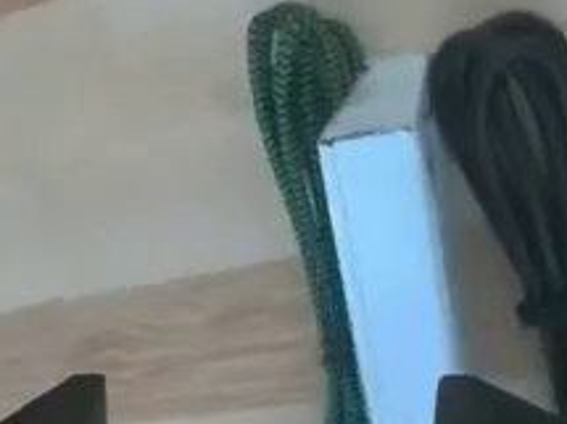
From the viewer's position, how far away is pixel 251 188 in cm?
24.1

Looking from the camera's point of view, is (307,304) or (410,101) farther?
(307,304)

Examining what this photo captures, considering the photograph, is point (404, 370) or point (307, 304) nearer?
point (404, 370)

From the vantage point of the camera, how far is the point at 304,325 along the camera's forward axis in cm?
25.0

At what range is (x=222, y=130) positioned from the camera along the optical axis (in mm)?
238

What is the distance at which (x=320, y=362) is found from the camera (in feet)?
0.796

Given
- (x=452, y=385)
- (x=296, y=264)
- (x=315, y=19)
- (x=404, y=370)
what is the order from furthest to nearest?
(x=296, y=264) → (x=315, y=19) → (x=404, y=370) → (x=452, y=385)

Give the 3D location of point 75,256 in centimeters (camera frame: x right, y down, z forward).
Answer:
(-6.6, 1.4, 26.2)

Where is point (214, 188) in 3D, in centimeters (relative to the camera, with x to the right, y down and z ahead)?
(-2.0, -0.7, 24.4)

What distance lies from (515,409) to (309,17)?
13.8 cm

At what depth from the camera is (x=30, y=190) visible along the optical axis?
10.19 inches

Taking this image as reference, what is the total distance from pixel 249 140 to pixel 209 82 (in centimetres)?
1.9

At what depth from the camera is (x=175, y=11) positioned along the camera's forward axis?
0.756 feet

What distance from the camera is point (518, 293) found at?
0.232m

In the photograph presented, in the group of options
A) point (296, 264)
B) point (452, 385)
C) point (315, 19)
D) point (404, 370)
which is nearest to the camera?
point (452, 385)

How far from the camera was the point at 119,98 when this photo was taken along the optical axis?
0.242m

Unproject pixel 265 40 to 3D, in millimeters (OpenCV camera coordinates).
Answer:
(-5, -42, 215)

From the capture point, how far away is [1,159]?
258 mm

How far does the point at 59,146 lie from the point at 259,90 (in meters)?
0.070

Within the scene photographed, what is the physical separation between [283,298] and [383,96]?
0.088m

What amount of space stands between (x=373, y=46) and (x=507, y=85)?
3.7 cm

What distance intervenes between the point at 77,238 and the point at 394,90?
0.399 ft
